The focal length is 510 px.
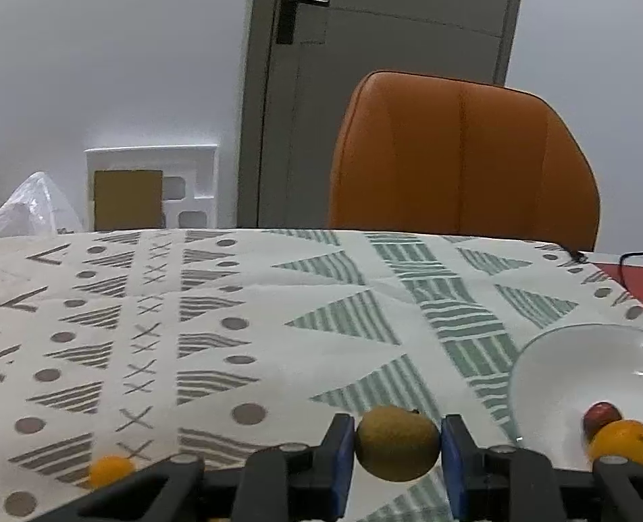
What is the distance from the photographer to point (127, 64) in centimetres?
144.6

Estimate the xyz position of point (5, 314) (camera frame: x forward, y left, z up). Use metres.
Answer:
(0.330, 0.246, -0.034)

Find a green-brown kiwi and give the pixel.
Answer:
(396, 444)

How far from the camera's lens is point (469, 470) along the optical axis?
9.6 cm

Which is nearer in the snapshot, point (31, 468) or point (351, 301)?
point (31, 468)

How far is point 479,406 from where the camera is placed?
0.911 feet

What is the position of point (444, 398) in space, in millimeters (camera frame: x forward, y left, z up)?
(282, -72, -81)

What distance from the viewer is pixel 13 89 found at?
139.8 cm

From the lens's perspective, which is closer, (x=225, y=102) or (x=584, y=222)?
(x=584, y=222)

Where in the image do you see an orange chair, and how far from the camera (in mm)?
(463, 163), 773 mm

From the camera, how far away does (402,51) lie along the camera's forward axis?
5.064 ft

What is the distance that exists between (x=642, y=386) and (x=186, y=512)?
0.31 meters

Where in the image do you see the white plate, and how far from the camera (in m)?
[567,355], 0.282 m

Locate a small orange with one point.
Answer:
[112, 470]

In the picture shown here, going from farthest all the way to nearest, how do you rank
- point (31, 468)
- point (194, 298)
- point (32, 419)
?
1. point (194, 298)
2. point (32, 419)
3. point (31, 468)

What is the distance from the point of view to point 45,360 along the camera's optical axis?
28.5 cm

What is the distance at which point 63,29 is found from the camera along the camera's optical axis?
1354mm

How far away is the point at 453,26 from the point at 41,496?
169.7cm

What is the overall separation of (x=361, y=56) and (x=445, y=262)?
4.166ft

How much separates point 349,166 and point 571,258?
0.31 metres

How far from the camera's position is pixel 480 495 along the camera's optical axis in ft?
0.29

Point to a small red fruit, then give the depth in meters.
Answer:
[602,414], 0.237 meters
